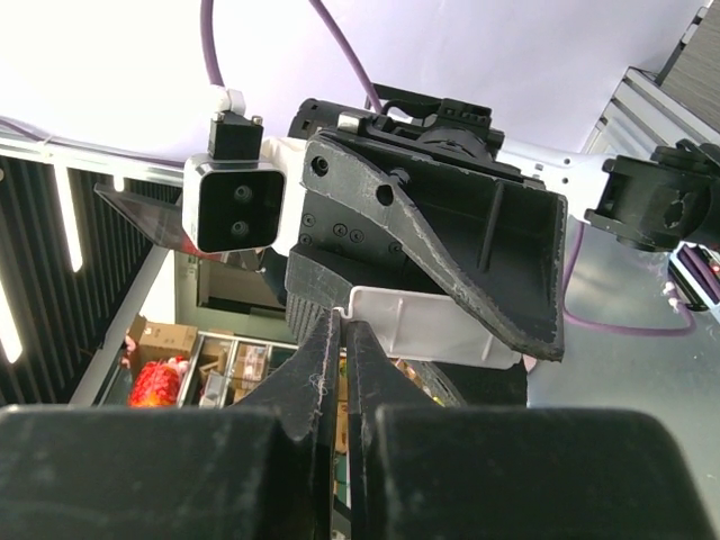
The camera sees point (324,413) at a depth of 75 mm.
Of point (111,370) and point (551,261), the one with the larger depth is point (111,370).
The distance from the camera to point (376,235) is 211 mm.
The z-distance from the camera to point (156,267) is 4731 mm.
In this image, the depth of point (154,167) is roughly 753 mm.
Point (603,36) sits 654 mm from the camera.
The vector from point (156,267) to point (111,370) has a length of 1075 mm.
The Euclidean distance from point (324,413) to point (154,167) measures 769 mm.
